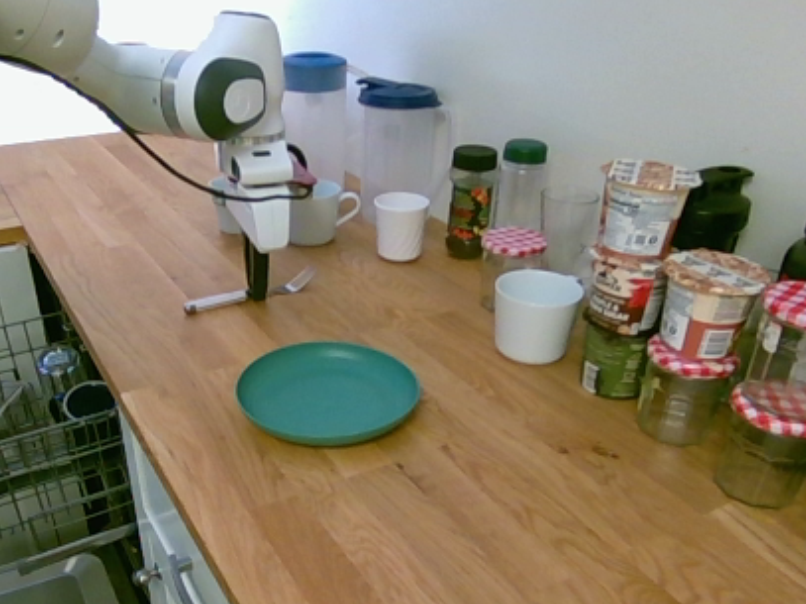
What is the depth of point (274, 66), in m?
0.87
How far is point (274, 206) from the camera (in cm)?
89.4
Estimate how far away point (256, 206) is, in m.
0.89
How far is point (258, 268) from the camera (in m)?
1.00
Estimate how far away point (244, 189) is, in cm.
89.3
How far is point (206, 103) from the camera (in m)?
0.80
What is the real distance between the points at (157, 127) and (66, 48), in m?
0.22
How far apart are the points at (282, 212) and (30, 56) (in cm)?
34.1
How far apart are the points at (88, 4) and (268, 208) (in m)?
0.31
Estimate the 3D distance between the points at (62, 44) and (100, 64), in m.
0.19
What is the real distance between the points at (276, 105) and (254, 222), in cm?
14.1
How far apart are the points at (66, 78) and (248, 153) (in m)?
0.22
